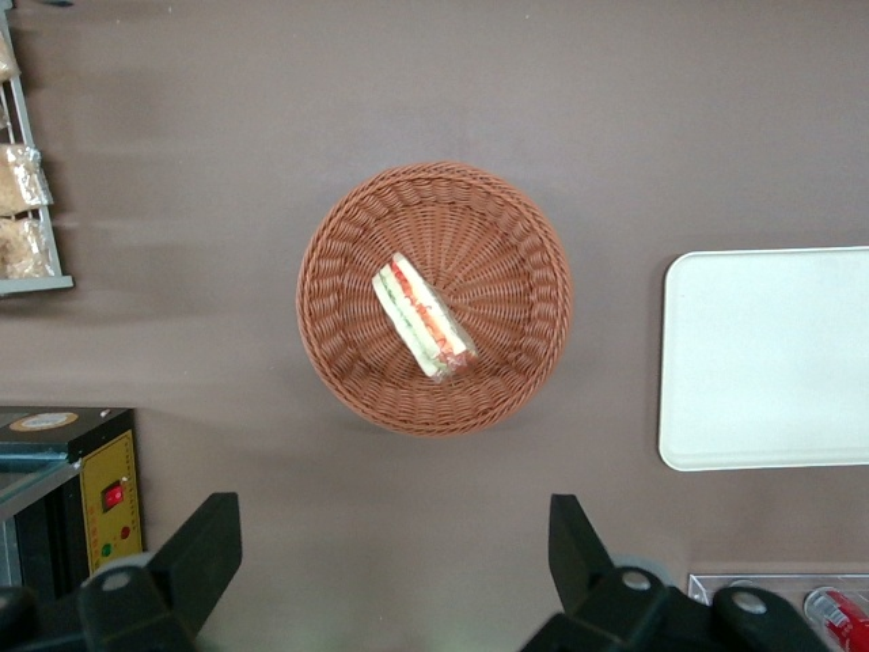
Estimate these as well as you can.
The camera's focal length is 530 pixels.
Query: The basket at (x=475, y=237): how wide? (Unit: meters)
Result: 0.291
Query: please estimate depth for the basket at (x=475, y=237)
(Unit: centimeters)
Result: 58.5
